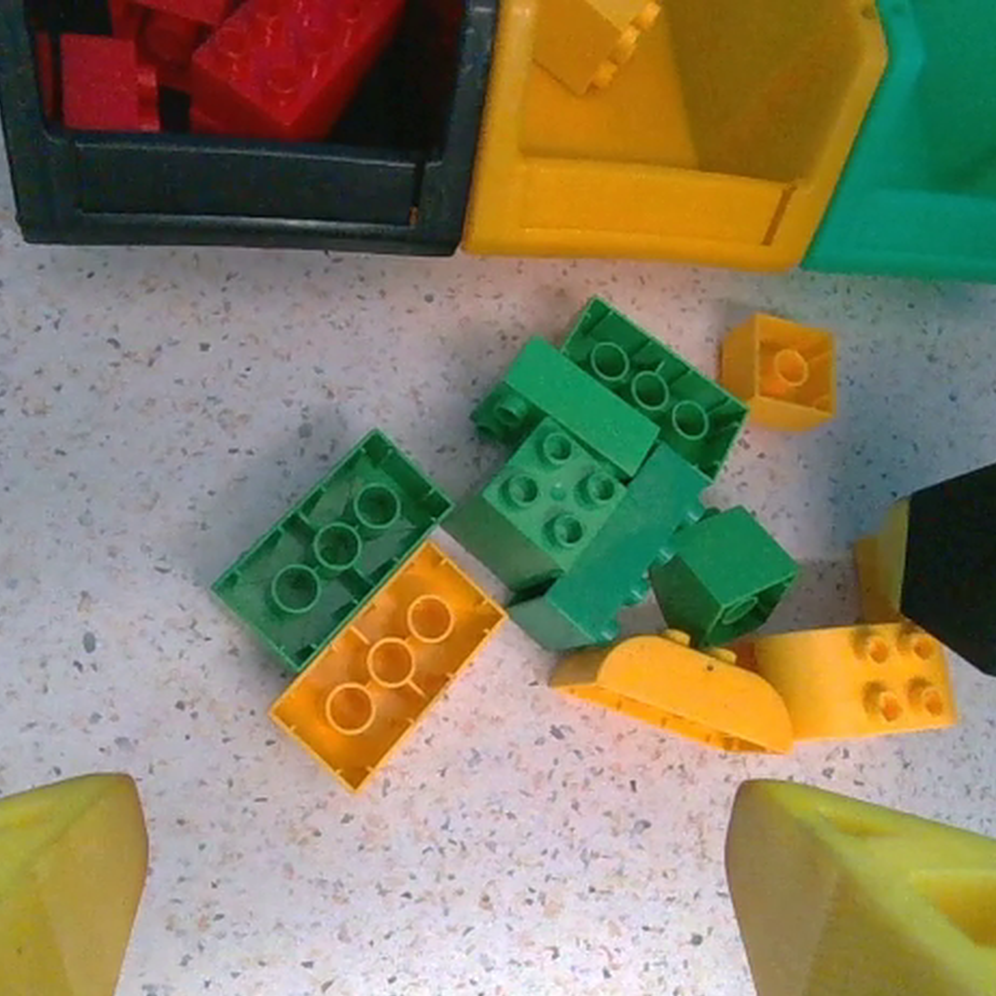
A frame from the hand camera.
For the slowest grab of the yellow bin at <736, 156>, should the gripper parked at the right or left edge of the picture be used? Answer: left
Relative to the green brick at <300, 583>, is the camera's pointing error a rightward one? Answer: yes
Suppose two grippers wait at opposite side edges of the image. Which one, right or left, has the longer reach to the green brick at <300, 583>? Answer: right
